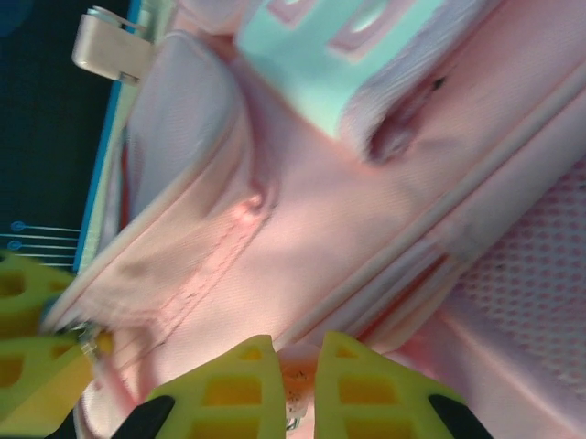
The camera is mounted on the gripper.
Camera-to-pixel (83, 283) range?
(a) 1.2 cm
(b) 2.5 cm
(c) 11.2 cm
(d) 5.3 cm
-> (c) 11.2 cm
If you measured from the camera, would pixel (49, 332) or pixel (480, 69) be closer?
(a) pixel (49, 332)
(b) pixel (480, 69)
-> (b) pixel (480, 69)
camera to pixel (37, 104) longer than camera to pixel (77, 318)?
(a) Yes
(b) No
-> (a) Yes
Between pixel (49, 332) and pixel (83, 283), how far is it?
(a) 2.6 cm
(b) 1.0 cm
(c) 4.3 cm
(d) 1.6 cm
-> (a) 2.6 cm
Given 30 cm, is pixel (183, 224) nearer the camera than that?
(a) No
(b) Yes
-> (b) Yes
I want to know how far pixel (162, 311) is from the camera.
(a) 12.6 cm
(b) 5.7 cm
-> (a) 12.6 cm
